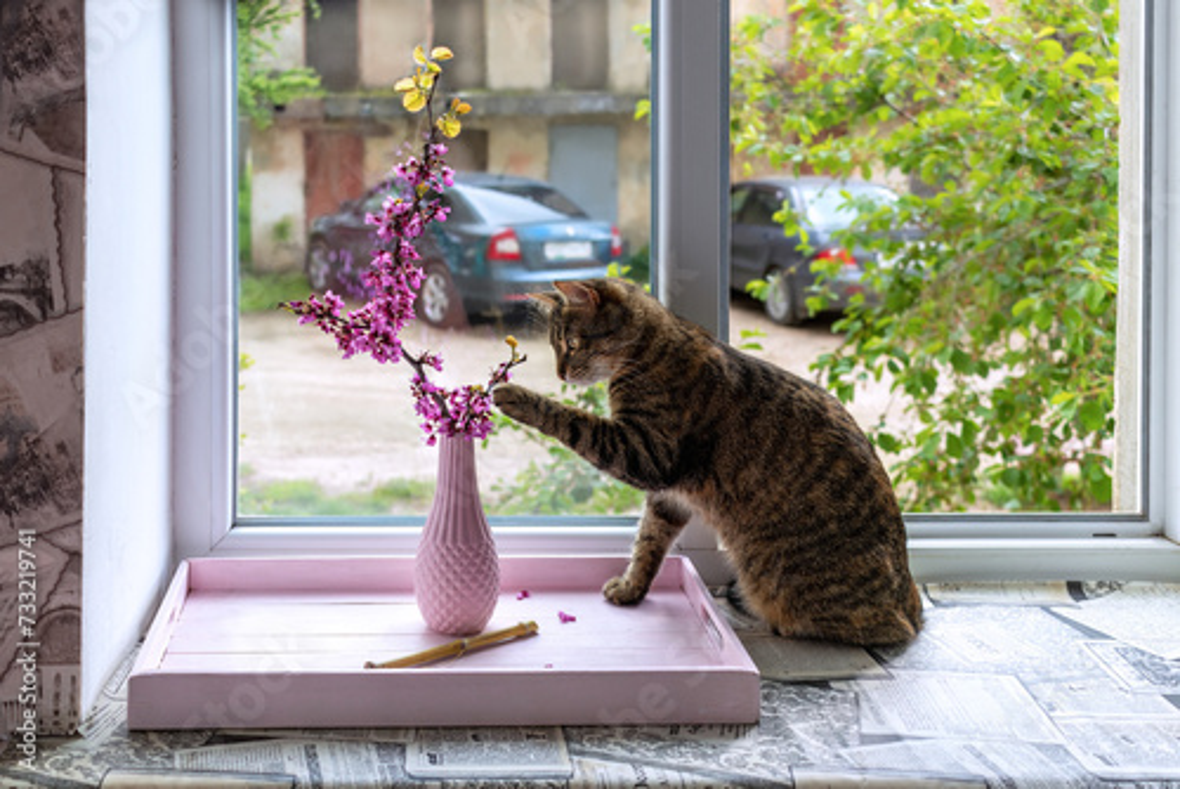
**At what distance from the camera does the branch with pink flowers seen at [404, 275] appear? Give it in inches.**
63.6

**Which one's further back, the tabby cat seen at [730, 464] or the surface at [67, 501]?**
tabby cat seen at [730, 464]

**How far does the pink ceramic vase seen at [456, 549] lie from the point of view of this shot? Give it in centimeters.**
163.8

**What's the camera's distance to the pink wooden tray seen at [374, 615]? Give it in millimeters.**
1712

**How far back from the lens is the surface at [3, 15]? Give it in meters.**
1.438

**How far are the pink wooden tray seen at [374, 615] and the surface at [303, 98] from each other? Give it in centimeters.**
49.5

